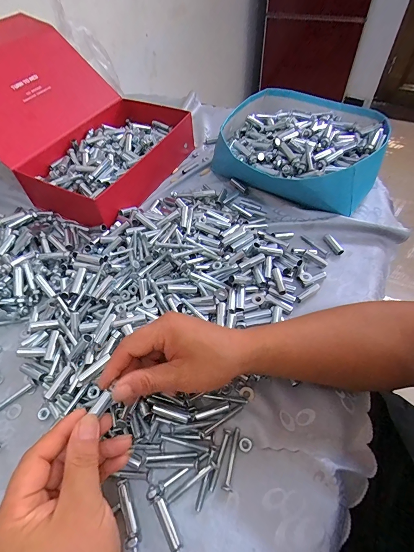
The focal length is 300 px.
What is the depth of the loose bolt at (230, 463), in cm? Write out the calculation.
Opposite edges: (236, 427), (226, 491)
True size ≈ 6.5 cm
Size in pixels = √((236 − 226)² + (491 − 427)²) = 65 px
Distance from the camera = focal length × true size / size in pixels = 300 × 6.5 / 65 = 30.0 cm
